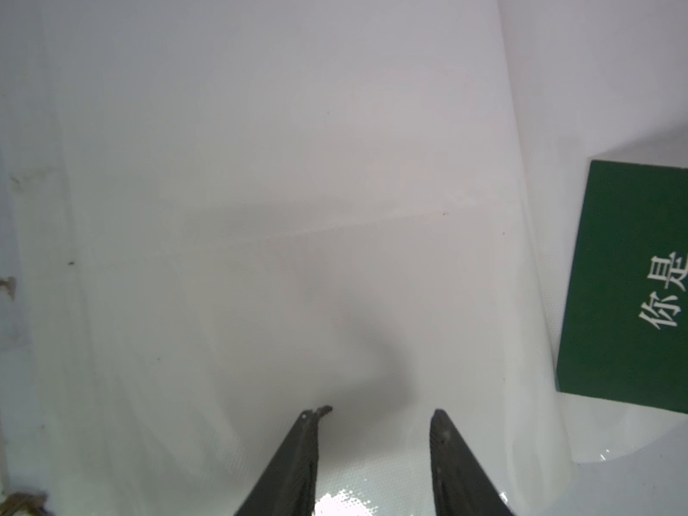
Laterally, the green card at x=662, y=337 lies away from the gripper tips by 13cm to the right.
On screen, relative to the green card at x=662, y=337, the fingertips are lower.
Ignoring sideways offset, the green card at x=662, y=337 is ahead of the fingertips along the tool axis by 4cm.
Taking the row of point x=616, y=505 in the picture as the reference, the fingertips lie above it.
